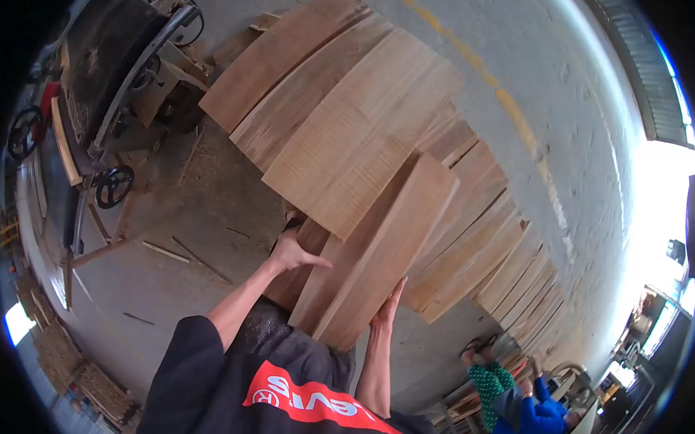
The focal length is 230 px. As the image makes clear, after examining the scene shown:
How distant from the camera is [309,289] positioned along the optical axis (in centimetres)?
52.8

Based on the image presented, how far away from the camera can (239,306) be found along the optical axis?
387 mm

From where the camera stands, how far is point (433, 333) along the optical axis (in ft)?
4.74

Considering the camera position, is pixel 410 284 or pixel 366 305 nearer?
pixel 366 305

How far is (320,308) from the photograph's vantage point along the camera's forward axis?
1.727 ft

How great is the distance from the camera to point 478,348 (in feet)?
4.88

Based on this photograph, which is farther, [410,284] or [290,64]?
[410,284]

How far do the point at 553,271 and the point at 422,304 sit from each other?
1095mm

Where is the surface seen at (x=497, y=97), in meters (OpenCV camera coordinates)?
(0.934, -0.758, 1.083)

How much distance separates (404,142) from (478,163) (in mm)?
314

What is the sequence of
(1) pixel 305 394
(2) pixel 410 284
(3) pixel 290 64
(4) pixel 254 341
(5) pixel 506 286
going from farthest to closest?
(5) pixel 506 286, (2) pixel 410 284, (3) pixel 290 64, (4) pixel 254 341, (1) pixel 305 394

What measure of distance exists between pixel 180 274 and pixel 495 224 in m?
1.77

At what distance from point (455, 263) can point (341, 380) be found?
1.645 feet

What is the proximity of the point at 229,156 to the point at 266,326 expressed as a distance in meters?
1.00

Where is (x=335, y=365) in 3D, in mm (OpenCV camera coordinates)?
(-28, 352, 469)

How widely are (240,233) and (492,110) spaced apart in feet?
5.48

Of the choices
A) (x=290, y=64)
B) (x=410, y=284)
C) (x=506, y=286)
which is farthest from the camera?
(x=506, y=286)

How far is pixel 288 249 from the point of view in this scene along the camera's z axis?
1.636 ft

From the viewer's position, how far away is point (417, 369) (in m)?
1.49

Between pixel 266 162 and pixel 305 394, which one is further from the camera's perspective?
pixel 266 162

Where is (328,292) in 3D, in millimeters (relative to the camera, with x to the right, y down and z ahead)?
(-46, 180, 531)

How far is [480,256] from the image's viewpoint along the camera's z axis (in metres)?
0.71

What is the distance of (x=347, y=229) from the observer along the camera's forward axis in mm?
500
